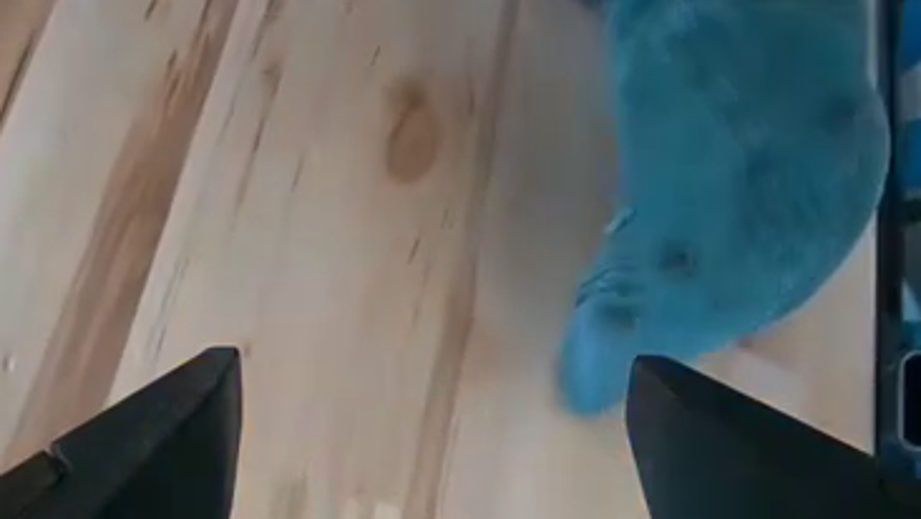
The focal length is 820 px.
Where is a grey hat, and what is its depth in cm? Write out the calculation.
Location: (715, 94)
Endpoints: (613, 101), (885, 110)
Size in the image = sqrt((885 - 613)^2 + (110 - 101)^2) = 272 px
Physical size: about 7.0 cm
Depth = focal length * physical size / size in the image = 820 * 7.0 / 272 = 21.1 cm
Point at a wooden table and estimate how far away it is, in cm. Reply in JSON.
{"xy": [23, 122], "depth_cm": 20.1}
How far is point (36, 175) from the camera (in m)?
0.20
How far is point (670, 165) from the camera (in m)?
0.20
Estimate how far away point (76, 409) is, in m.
0.20
